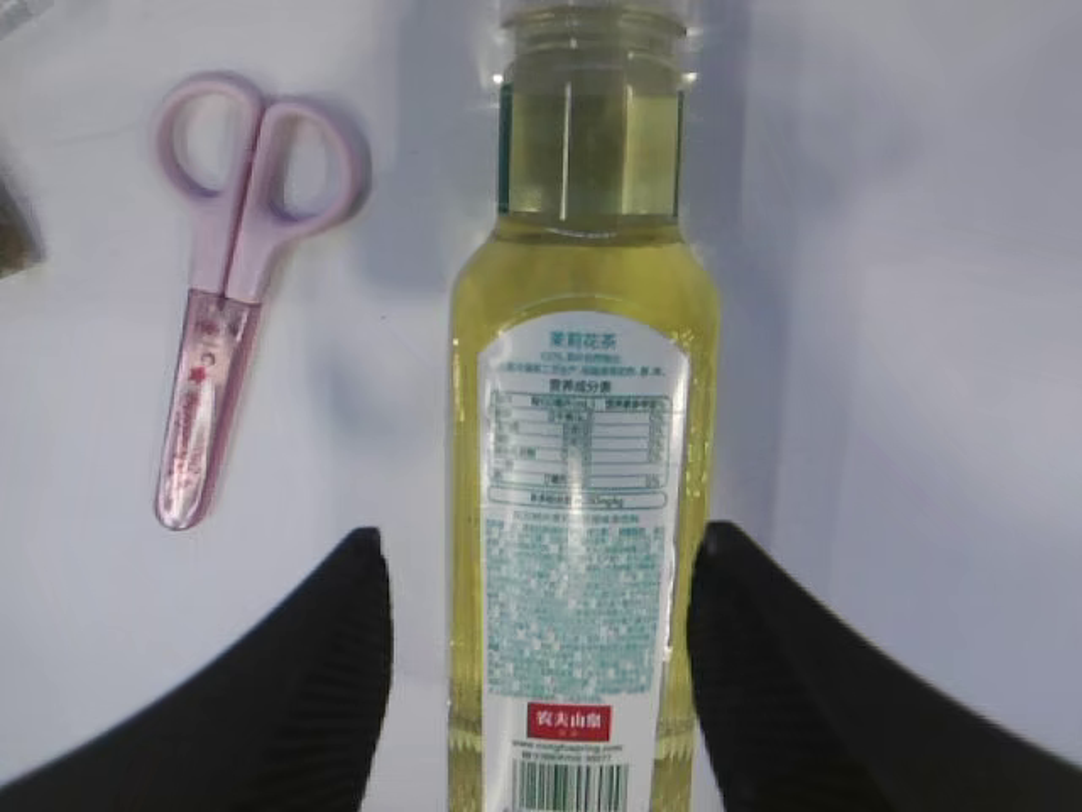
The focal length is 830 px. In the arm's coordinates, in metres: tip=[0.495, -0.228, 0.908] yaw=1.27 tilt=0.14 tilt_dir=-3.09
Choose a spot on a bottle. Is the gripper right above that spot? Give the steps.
Bottle: at (587, 308)
Where the gripper would land: (543, 430)
Gap right in the picture ≈ 0.008 m
Gap up in the picture ≈ 0.025 m
Picture right, in the arm's axes = (cos(yaw), sin(yaw)) = (cos(1.27), sin(1.27)) = (0.296, 0.955)
Picture up, in the arm's axes = (-sin(yaw), cos(yaw)) = (-0.955, 0.296)
Move = gap right × picture right + gap up × picture up = 0.008 × (0.296, 0.955) + 0.025 × (-0.955, 0.296) = (-0.022, 0.015) m
Goal = tip + move = (0.495, -0.228) + (-0.022, 0.015) = (0.473, -0.213) m
Distance to move = √((-0.022)² + 0.015²) = 0.027 m
Lined up (within 0.02 m)? 0.027 ≥ 0.02, so no
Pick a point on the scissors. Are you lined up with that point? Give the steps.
Scissors: at (245, 232)
Where the gripper would land: (543, 430)
Gap right in the picture ≈ -0.080 m
Gap up in the picture ≈ 0.032 m
Picture right, in the arm's axes = (cos(yaw), sin(yaw)) = (cos(1.27), sin(1.27)) = (0.296, 0.955)
Picture up, in the arm's axes = (-sin(yaw), cos(yaw)) = (-0.955, 0.296)
Move = gap right × picture right + gap up × picture up = -0.080 × (0.296, 0.955) + 0.032 × (-0.955, 0.296) = (-0.054, -0.067) m
Goal = tip + move = (0.495, -0.228) + (-0.054, -0.067) = (0.441, -0.295) m
Distance to move = √((-0.054)² + (-0.067)²) = 0.086 m
Lined up (within 0.02 m)? 0.086 ≥ 0.02, so no
